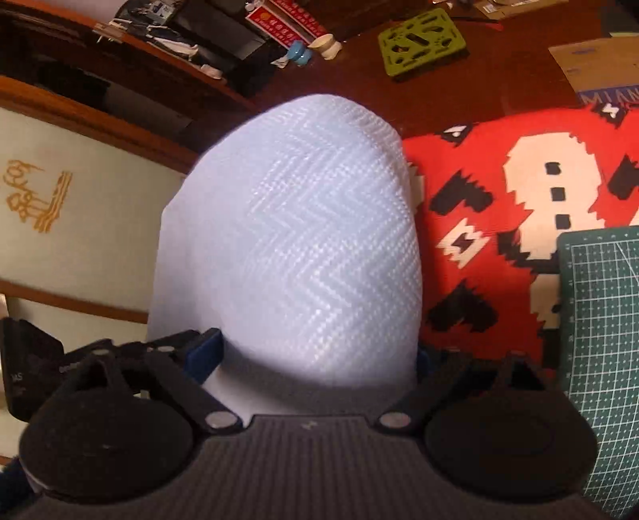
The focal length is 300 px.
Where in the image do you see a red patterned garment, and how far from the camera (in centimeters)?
(479, 224), 16.1 centimeters

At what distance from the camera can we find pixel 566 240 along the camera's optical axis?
0.405 ft

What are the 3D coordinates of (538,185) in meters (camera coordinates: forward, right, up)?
(0.137, 0.137, 0.049)

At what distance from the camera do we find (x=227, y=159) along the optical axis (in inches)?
5.92

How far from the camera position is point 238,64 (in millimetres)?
1470

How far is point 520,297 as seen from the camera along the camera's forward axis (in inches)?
5.42

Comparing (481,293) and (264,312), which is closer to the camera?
(264,312)

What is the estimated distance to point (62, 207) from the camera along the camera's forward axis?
82.6 cm

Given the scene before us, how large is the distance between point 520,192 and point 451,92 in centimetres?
77.9

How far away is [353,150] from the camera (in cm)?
12.7

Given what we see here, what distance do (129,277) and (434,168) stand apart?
3.948 feet

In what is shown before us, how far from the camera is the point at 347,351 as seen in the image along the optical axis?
0.103 meters

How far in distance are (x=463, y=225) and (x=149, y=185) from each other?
1.316 meters

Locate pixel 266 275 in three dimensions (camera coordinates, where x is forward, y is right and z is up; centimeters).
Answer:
(12.2, -1.9, -0.4)

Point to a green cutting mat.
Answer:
[603,320]

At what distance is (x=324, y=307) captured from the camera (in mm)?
108

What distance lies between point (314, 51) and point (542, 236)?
62.80 inches

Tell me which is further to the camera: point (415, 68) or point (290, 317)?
point (415, 68)

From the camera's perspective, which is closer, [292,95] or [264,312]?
[264,312]
